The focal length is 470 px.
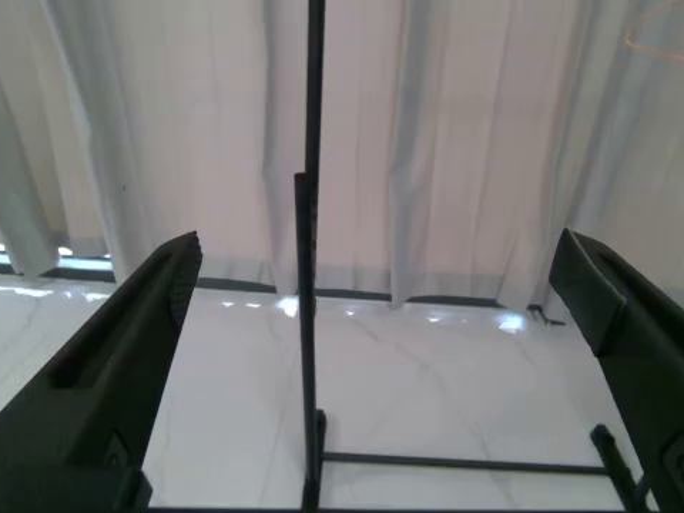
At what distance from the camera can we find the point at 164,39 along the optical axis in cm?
127.6

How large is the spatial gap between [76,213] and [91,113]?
17.28 inches

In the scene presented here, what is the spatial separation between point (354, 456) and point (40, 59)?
4.481 feet

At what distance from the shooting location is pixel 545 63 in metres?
1.256

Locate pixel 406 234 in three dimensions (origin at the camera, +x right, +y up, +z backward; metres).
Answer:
(0.216, 0.071, -1.524)

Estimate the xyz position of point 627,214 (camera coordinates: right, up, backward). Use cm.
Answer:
(90.8, 13.3, -145.4)

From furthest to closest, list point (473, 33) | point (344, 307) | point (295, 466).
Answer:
1. point (344, 307)
2. point (473, 33)
3. point (295, 466)

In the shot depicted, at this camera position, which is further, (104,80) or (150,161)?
(150,161)

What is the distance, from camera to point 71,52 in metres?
1.185

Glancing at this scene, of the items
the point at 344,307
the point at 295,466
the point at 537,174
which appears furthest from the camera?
the point at 344,307

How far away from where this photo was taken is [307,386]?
75.7 centimetres

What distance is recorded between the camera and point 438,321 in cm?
156.7

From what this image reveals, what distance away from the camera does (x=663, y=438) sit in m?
0.139

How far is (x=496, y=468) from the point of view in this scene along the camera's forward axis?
3.542 feet

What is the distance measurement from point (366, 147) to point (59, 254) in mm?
1176

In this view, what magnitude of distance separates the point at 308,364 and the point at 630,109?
1.104m

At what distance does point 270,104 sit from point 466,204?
0.694 meters

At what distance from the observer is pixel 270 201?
1.493m

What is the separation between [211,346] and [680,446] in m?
1.404

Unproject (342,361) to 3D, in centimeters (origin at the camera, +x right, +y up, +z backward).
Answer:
(0.4, -31.7, -139.1)

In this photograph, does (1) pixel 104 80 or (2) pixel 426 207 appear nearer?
(1) pixel 104 80

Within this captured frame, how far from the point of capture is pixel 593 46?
1.201 metres

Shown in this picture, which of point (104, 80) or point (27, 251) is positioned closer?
point (104, 80)
